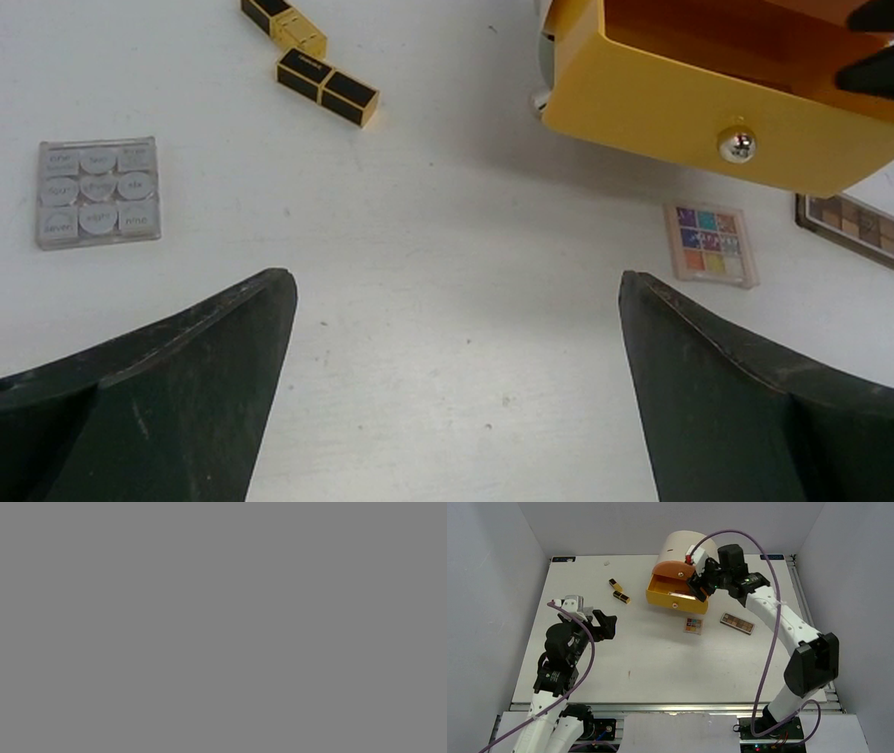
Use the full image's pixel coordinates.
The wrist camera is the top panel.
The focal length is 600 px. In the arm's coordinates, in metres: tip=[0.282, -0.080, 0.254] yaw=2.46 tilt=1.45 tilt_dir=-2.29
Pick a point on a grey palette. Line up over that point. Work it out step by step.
Grey palette: pixel (99, 190)
Spot straight below the gripper: (344, 454)
Error right in the image ≈ -0.171 m
Error up in the image ≈ 0.143 m
Image right, in the arm's axes = (cos(yaw), sin(yaw)) = (cos(2.46), sin(2.46)) = (-0.777, 0.630)
Image up, in the arm's axes = (-sin(yaw), cos(yaw)) = (-0.630, -0.777)
Move = error right × image right + error up × image up = -0.171 × (-0.777, 0.630) + 0.143 × (-0.630, -0.777) = (0.043, -0.219) m
New position = tip + move = (0.282, -0.080) + (0.043, -0.219) = (0.325, -0.299) m
Length of the move = √(0.043² + (-0.219)²) = 0.223 m
Lined up before moving (within 0.02 m)? 0.223 ≥ 0.02, so no
